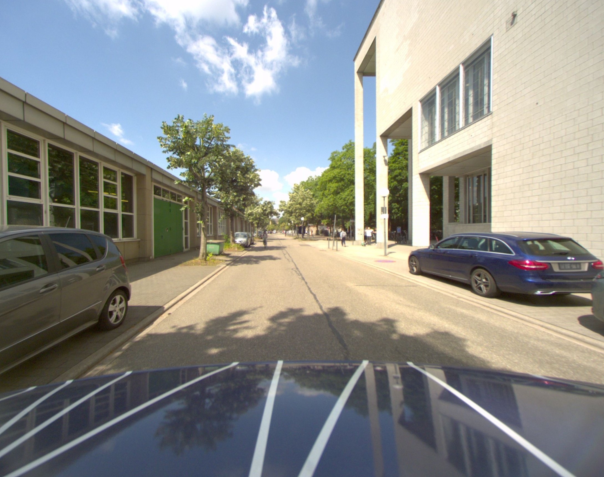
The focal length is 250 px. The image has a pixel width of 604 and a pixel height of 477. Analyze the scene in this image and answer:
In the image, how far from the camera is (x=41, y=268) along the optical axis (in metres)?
2.61

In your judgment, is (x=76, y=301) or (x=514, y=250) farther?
(x=514, y=250)

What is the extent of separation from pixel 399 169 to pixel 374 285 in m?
32.9

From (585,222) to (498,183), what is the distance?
9.86ft

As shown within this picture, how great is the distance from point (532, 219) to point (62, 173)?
17027mm

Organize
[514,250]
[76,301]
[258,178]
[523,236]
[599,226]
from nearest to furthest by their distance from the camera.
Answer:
[76,301] < [514,250] < [599,226] < [523,236] < [258,178]

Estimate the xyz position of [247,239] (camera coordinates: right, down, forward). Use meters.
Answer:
(-5.24, 0.09, 23.01)

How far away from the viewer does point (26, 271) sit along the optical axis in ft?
8.07

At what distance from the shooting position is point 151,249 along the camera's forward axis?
1251 centimetres

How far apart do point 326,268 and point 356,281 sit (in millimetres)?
2797

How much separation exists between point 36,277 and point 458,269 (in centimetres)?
805

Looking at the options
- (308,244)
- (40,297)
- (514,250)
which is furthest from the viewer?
(308,244)

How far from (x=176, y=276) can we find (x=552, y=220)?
39.9 ft

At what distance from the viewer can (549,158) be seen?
325 inches

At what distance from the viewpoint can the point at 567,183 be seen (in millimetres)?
7797

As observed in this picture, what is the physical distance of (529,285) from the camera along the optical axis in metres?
5.19

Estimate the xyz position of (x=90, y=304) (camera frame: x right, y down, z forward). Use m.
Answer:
(-2.83, 0.89, 3.13)

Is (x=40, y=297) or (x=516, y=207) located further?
(x=516, y=207)

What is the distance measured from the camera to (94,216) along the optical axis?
8655mm

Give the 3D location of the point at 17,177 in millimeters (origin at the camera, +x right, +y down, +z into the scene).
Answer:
(-8867, -1903, 7047)

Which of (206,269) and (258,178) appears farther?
(258,178)

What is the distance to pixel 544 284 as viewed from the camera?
16.8ft

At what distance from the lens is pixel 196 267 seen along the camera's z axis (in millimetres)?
10694
